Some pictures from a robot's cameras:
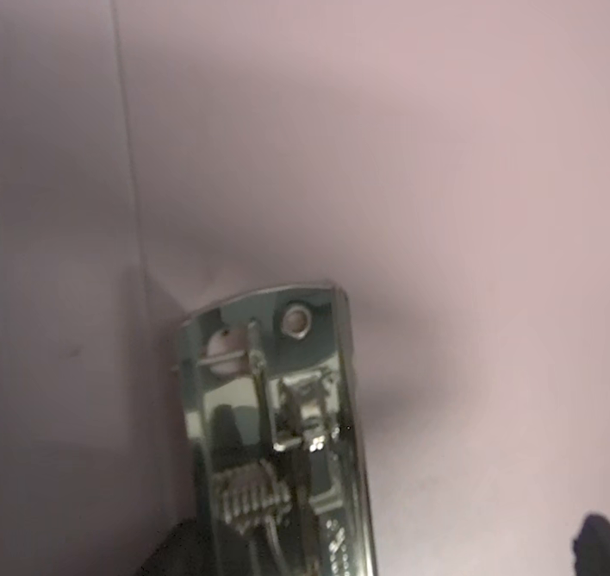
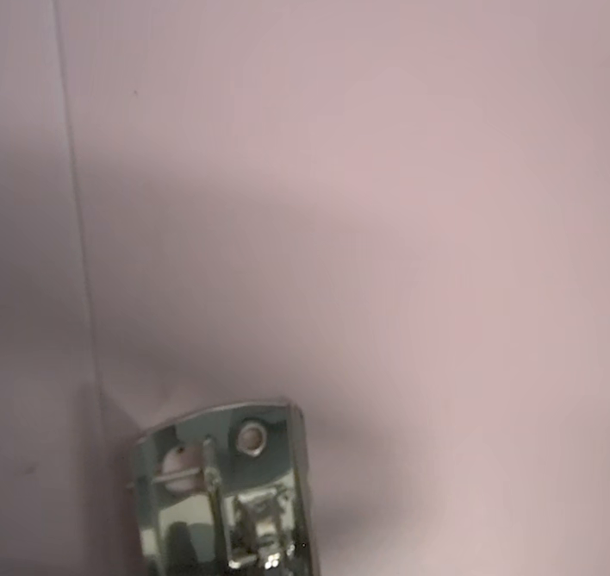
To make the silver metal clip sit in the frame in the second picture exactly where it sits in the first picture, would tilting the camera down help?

Yes

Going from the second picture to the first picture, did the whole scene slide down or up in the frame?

Up

